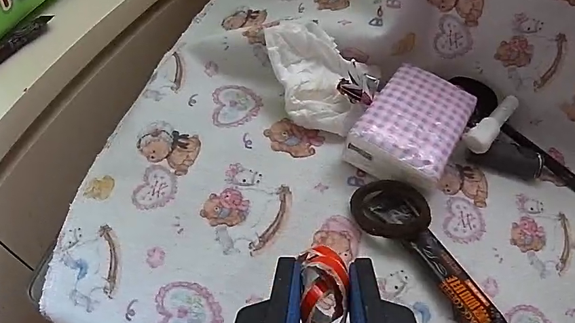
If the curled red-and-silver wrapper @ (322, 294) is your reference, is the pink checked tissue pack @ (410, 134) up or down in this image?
Up
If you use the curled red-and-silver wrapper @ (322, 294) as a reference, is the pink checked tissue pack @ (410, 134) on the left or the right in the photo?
Right
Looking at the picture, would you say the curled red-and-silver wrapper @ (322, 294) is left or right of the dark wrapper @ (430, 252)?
Left
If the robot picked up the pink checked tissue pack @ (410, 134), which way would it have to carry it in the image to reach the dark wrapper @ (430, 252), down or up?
Down
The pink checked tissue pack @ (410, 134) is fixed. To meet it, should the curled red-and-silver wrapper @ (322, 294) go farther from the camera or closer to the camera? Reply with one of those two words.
Farther
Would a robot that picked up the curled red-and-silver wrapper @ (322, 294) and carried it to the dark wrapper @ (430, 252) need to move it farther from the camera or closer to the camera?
Farther
